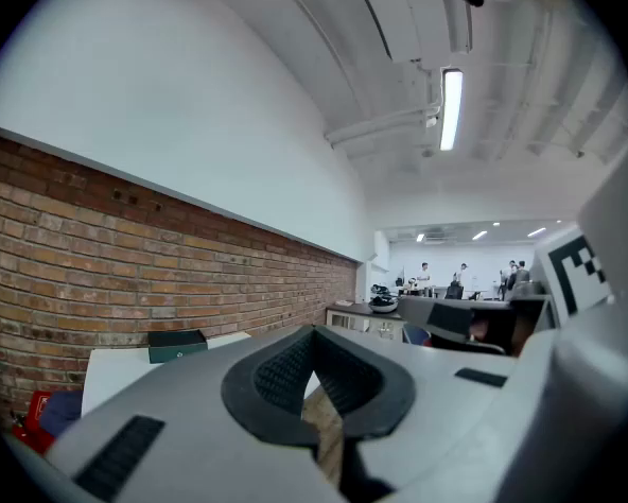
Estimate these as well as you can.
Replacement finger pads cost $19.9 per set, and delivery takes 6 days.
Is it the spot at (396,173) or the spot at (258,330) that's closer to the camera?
the spot at (258,330)
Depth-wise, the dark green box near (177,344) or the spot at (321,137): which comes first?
the dark green box near (177,344)
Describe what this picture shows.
A wide-angle view from a gripper shows its dark jaws in front of a room with a brick wall on the left, a dark green box on a white surface, and several people in the background.
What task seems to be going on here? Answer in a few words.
Unclear; the gripper looks empty
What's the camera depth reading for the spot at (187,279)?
approximately 0.67 meters
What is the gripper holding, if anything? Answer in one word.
Nothing
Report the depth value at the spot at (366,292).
approximately 3.06 meters
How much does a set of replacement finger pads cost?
A set of replacement finger pads costs $19.9.
